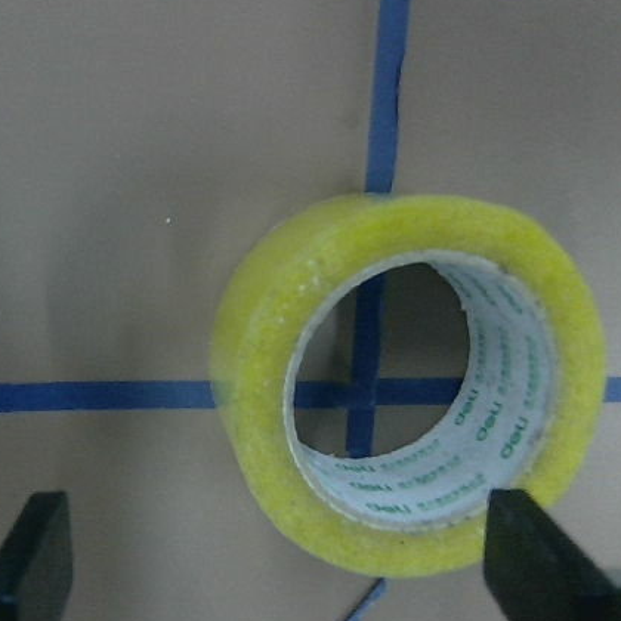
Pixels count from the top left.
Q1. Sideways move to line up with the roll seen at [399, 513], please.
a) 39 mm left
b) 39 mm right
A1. b

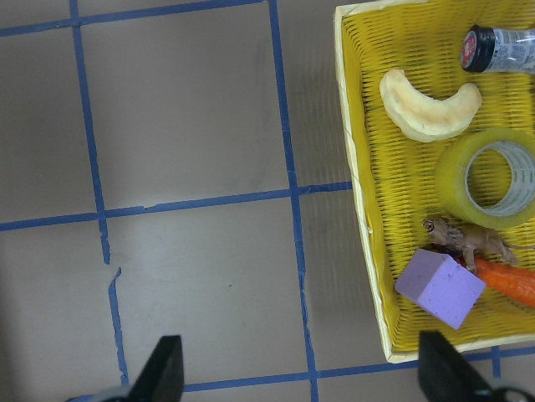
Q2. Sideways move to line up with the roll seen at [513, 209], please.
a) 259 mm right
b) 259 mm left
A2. a

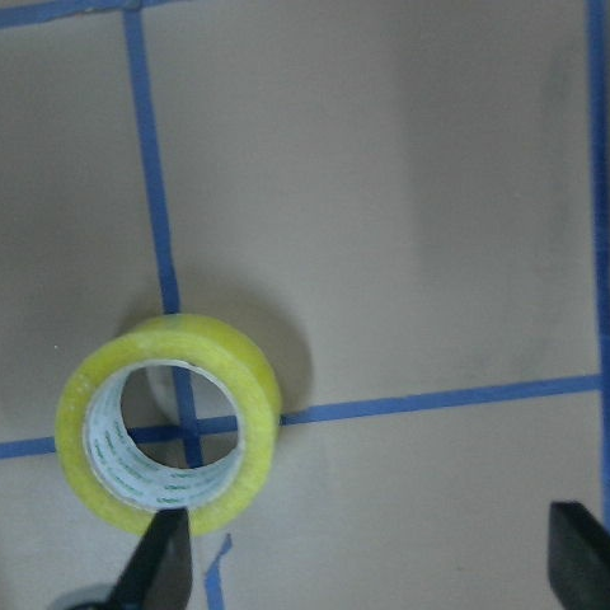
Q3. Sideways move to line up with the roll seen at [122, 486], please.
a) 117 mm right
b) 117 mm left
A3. b

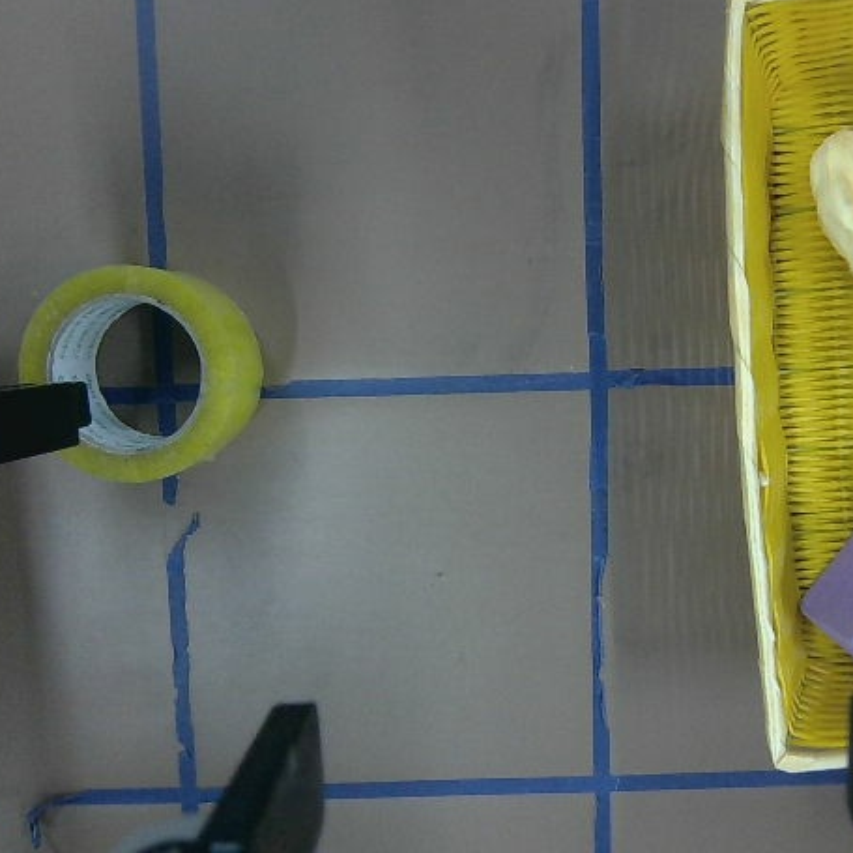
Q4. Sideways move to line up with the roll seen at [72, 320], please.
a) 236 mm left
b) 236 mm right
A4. a

